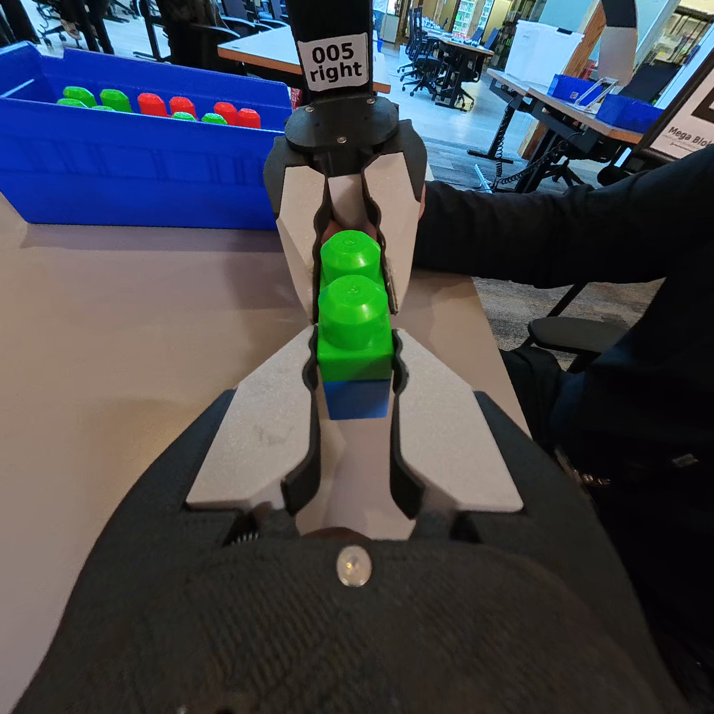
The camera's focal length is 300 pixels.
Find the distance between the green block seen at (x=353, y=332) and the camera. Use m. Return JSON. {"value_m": 0.111}
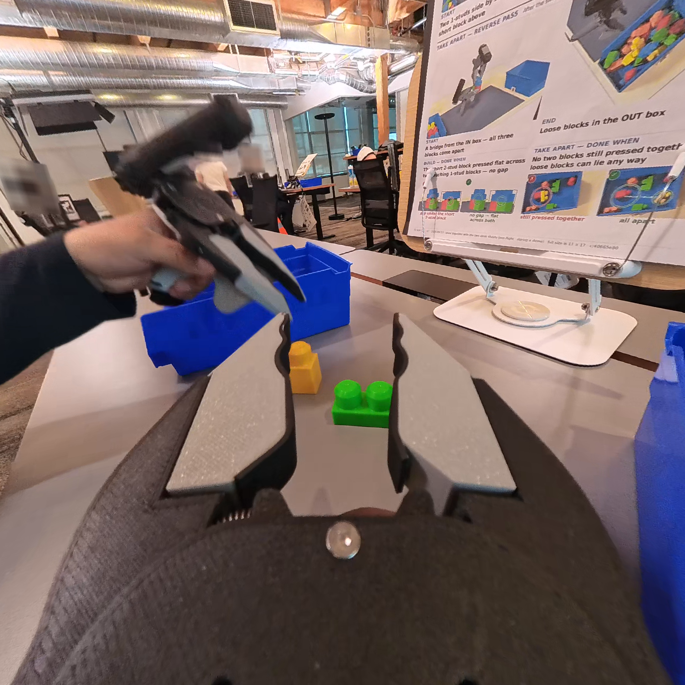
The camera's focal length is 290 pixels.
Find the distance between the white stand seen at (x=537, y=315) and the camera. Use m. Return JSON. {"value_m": 0.410}
